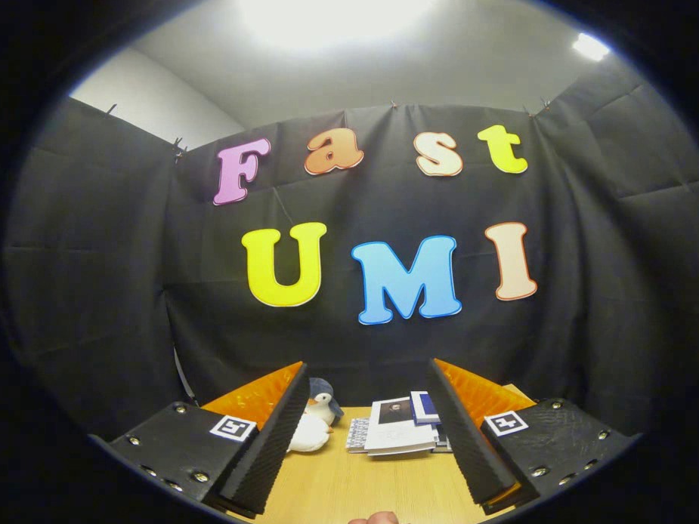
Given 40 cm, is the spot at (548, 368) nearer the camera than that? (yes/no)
No.
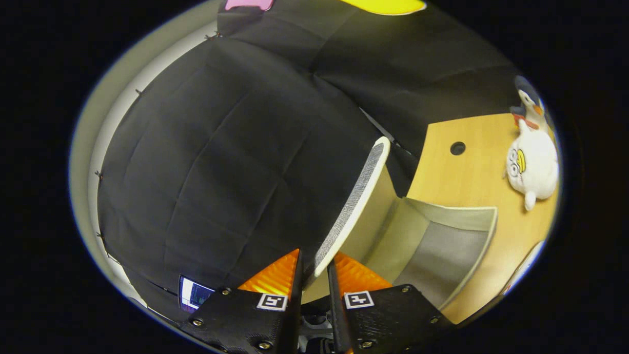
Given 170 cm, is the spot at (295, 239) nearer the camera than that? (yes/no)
Yes.
